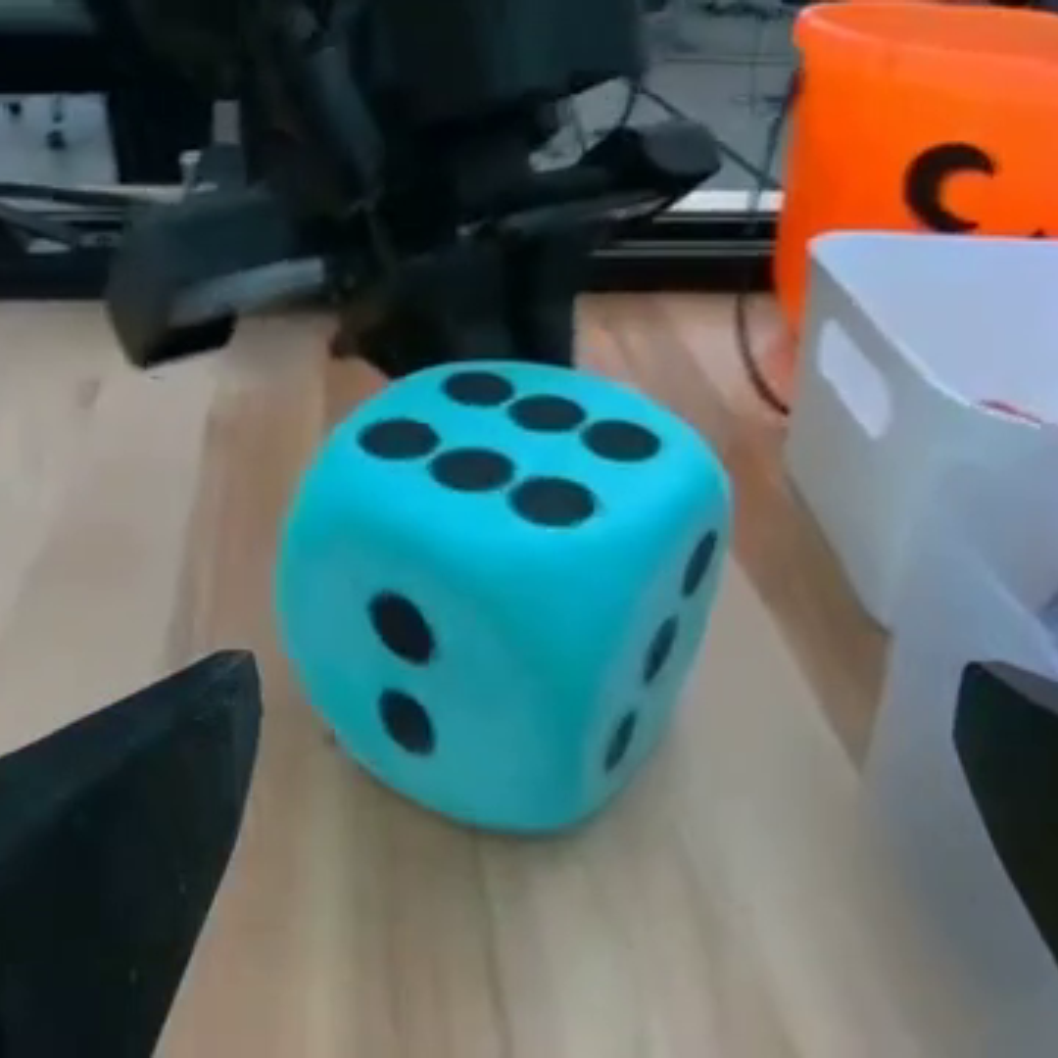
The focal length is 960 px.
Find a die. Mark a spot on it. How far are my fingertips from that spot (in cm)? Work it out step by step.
Where the fingertips would meet: at (618, 695), depth: about 10.9 cm
Die: at (506, 527), depth: about 16.9 cm
Forward = object depth - fingertip depth = 16.9 - 10.9 = 6.0 cm
Right of the fingertips: about -1.4 cm
Down from the fingertips: about -1.9 cm
Straight-line distance = sqrt(forward^2 + right^2 + down^2) = sqrt(6.0^2 + (-1.4)^2 + (-1.9)^2) = 6.4 cm
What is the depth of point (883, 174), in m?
0.365
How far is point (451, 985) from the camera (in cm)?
19.0
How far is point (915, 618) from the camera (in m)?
0.210
